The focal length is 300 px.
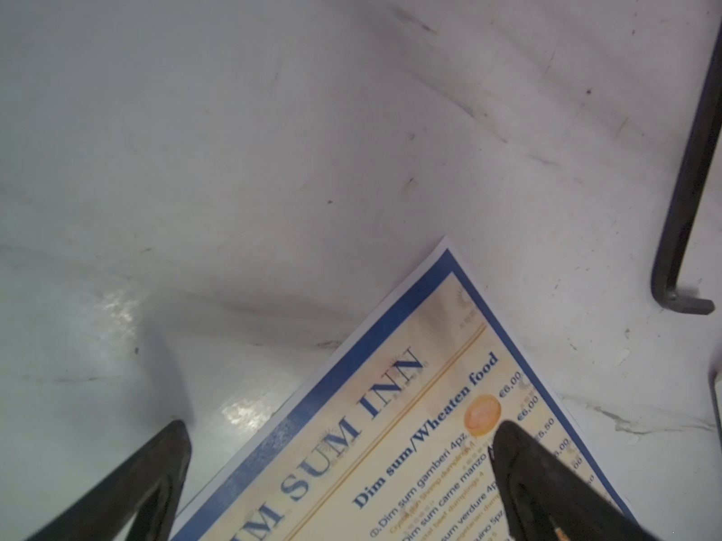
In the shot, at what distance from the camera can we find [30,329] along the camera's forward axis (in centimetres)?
8.0

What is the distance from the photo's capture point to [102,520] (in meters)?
0.060

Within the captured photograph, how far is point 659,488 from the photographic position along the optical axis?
0.199 m

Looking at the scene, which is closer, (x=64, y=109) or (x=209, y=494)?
(x=64, y=109)

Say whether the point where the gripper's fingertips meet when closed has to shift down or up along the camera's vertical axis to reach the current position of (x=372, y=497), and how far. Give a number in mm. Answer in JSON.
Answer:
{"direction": "down", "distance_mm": 39}

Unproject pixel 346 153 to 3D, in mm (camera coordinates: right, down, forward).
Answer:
(-5, -36, 100)

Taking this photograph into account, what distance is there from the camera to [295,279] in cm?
10.2

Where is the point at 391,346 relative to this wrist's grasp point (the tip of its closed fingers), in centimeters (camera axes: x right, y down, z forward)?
(1.6, -2.2, 2.2)

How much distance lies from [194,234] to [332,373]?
2.55 inches

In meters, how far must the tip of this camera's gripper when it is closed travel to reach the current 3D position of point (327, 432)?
0.023

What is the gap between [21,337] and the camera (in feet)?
0.262

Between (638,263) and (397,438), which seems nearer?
(397,438)

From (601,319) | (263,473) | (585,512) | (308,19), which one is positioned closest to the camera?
(585,512)

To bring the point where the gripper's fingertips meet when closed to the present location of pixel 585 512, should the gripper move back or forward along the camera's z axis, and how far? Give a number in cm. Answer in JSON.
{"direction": "back", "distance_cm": 3.2}

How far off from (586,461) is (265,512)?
0.167 meters

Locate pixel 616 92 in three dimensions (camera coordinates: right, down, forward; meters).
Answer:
(0.108, -0.071, 0.132)

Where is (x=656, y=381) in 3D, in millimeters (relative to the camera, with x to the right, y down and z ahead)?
(165, 58, 178)

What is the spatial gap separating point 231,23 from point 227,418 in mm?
115

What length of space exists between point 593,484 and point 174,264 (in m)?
0.232

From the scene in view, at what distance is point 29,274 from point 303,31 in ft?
0.331

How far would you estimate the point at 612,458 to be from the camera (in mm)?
178

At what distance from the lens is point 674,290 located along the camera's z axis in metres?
0.160

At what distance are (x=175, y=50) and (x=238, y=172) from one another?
1.32 inches

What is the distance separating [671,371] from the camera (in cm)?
18.1

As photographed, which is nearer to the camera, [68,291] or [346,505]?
[68,291]

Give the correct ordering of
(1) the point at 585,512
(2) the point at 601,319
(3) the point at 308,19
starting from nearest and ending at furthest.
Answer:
(1) the point at 585,512 < (3) the point at 308,19 < (2) the point at 601,319

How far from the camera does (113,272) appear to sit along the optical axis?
84mm
